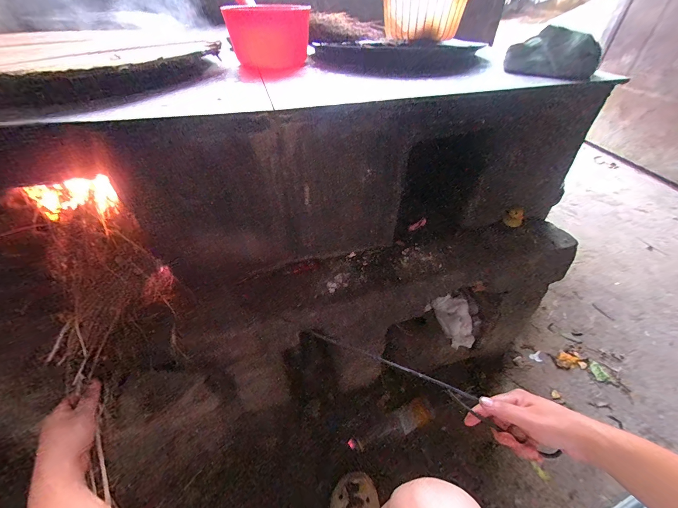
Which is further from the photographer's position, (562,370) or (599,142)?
(599,142)

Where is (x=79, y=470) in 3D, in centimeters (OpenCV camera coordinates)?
(-29.7, 24.8, 33.5)

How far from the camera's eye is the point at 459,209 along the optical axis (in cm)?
72.6

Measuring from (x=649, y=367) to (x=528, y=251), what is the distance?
0.62 m

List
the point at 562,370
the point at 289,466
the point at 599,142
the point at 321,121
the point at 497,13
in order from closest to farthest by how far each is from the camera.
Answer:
the point at 321,121 → the point at 289,466 → the point at 562,370 → the point at 497,13 → the point at 599,142

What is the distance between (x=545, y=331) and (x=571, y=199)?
925 mm

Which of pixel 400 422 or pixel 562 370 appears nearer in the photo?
pixel 400 422

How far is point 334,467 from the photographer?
738 millimetres

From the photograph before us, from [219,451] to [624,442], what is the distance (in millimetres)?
771

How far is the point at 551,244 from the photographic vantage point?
67.7 centimetres

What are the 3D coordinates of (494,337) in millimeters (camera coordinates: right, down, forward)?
(439, 236, 823)

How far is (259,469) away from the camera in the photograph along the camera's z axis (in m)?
0.72

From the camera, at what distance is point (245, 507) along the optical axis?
0.67 m

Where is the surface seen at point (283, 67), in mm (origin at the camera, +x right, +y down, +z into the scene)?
(-127, -424, 664)

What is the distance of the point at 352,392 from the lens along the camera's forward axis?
0.82 m

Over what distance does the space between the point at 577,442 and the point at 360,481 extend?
0.52 metres

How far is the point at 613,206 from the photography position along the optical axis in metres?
1.44

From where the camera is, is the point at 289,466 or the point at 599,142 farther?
the point at 599,142

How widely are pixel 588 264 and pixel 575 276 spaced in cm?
10.4

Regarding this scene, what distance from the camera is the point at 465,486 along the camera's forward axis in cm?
71.3

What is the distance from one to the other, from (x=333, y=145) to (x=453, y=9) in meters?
0.67

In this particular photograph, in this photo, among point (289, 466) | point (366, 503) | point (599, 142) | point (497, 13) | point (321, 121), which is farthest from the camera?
point (599, 142)

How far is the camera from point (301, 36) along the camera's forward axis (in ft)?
2.08
